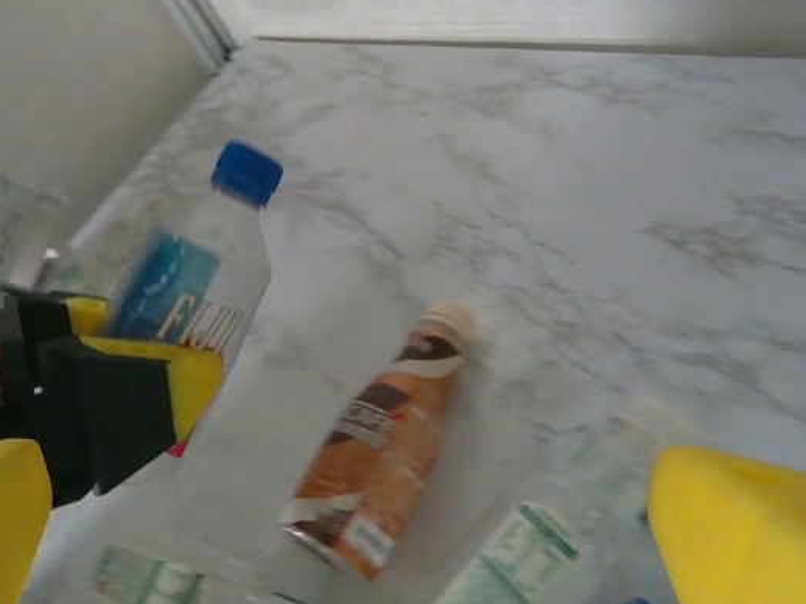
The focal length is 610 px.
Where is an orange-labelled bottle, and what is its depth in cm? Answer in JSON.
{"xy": [377, 460], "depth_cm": 31.2}
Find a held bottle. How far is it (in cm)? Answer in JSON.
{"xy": [182, 279], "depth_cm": 26.9}
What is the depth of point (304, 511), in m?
0.30
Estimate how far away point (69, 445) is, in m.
0.23
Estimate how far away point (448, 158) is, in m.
0.51
